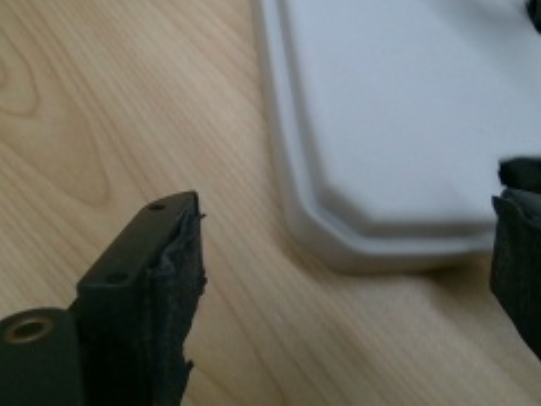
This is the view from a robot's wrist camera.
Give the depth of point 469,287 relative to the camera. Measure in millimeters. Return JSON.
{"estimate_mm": 149}
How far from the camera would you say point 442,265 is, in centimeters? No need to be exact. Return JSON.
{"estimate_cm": 14}
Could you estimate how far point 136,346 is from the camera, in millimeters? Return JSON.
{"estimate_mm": 69}
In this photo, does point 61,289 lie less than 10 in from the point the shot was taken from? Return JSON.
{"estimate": true}
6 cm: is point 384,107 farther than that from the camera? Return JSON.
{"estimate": true}
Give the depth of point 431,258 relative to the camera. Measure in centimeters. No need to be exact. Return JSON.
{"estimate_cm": 14}
